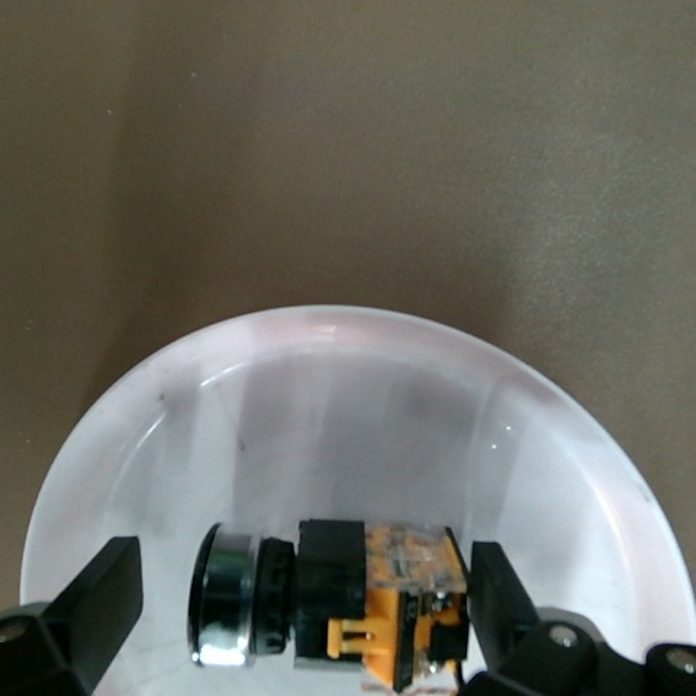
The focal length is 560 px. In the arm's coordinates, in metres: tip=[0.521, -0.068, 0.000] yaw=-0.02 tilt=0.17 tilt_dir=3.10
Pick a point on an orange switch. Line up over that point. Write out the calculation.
Orange switch: pixel (347, 601)
Where the gripper would land: (311, 554)
Error right in the picture: about 0.015 m
Error up in the picture: about 0.004 m
Picture right, in the arm's axes = (cos(yaw), sin(yaw)) = (cos(-0.02), sin(-0.02)) = (1.000, -0.020)
Picture up, in the arm's axes = (-sin(yaw), cos(yaw)) = (0.020, 1.000)
Move = error right * picture right + error up * picture up = 0.015 * (1.000, -0.020) + 0.004 * (0.020, 1.000) = (0.015, 0.004) m
Target = tip + move = (0.521, -0.068) + (0.015, 0.004) = (0.536, -0.064) m
Distance to move = sqrt(0.015^2 + 0.004^2) = 0.016 m
Lined up to begin with (within 0.02 m)? 0.016 < 0.02, so yes
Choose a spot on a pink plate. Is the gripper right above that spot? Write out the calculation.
Pink plate: pixel (361, 377)
Where the gripper would land: (311, 554)
Error right in the picture: about 0.015 m
Error up in the picture: about 0.052 m
Picture right, in the arm's axes = (cos(yaw), sin(yaw)) = (cos(-0.02), sin(-0.02)) = (1.000, -0.020)
Picture up, in the arm's axes = (-sin(yaw), cos(yaw)) = (0.020, 1.000)
Move = error right * picture right + error up * picture up = 0.015 * (1.000, -0.020) + 0.052 * (0.020, 1.000) = (0.016, 0.052) m
Target = tip + move = (0.521, -0.068) + (0.016, 0.052) = (0.537, -0.016) m
Distance to move = sqrt(0.016^2 + 0.052^2) = 0.054 m
Lined up (within 0.02 m)? 0.054 >= 0.02, so no
